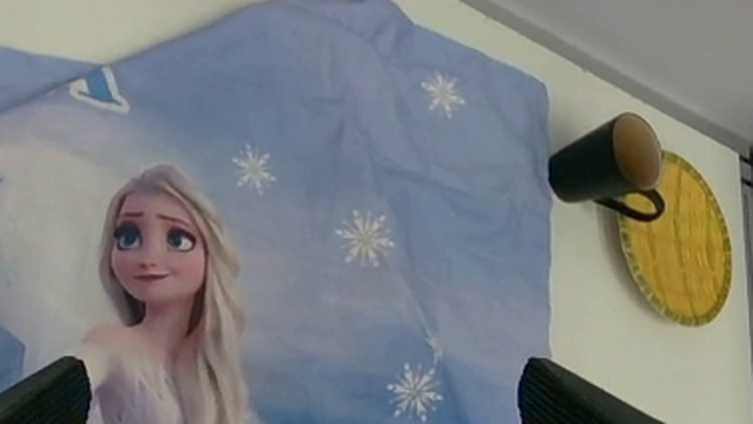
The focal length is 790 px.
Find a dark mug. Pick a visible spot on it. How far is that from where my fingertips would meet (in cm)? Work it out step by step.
Where the fingertips would meet: pixel (302, 375), depth ≈ 14.9 cm
Dark mug: pixel (612, 163), depth ≈ 65.2 cm
Ahead = object depth − fingertip depth = 65.2 − 14.9 = 50.3 cm
Right of the fingertips ≈ 24.7 cm
Down from the fingertips ≈ -11.4 cm
Distance = √(ahead² + right² + down²) = √(50.3² + 24.7² + (-11.4)²) = 57.2 cm
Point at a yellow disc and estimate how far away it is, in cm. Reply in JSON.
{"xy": [680, 253], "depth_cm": 79.1}
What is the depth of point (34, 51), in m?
0.474
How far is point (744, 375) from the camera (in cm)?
82.5
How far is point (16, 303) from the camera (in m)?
0.430
